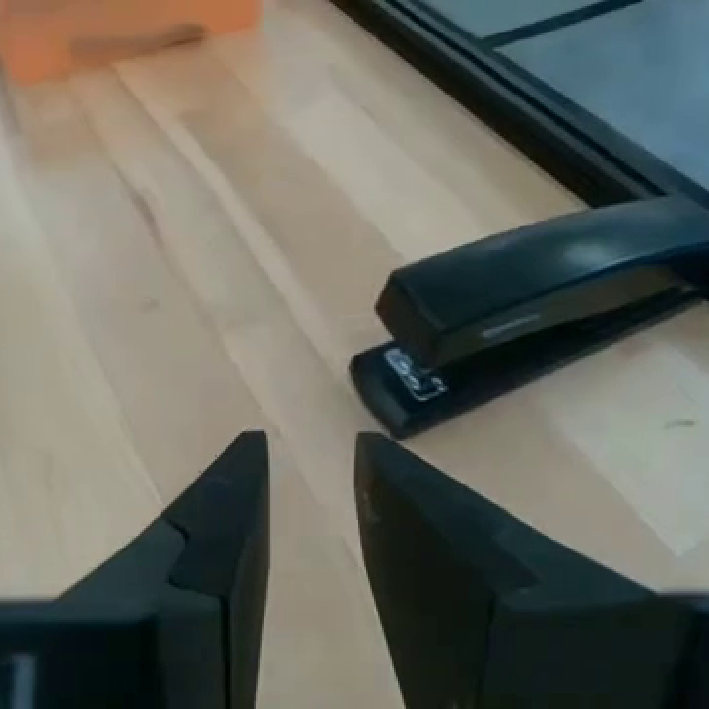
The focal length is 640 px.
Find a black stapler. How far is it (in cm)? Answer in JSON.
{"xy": [511, 304], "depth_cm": 20.5}
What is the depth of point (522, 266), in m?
0.214
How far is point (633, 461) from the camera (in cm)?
22.7
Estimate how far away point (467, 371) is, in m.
0.237
